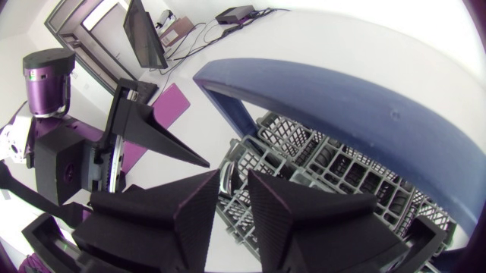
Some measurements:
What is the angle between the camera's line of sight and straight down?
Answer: ~42°.
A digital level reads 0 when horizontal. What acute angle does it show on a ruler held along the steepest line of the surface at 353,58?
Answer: ~0°.
